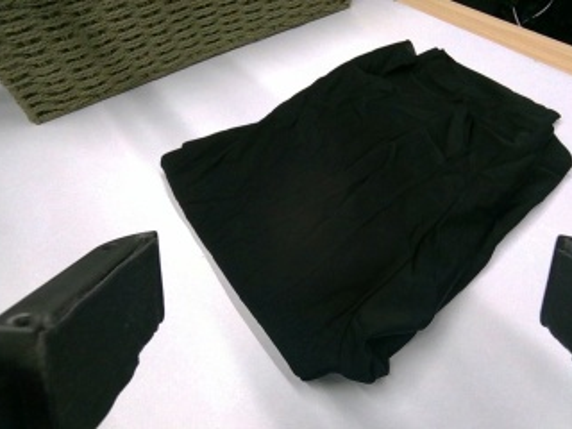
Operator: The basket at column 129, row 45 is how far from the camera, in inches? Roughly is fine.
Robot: 15 in
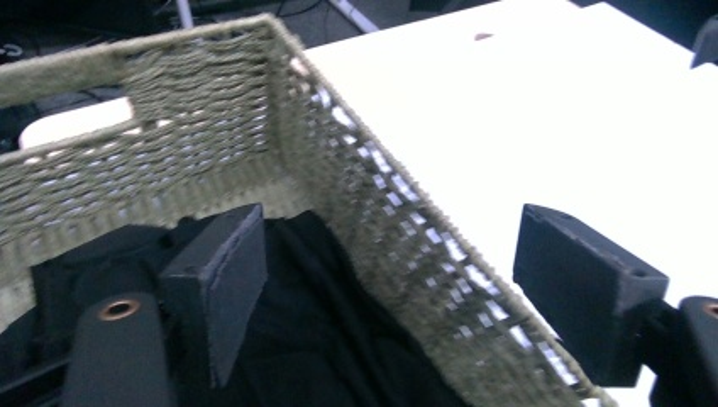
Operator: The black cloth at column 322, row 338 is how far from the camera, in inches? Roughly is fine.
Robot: 9 in
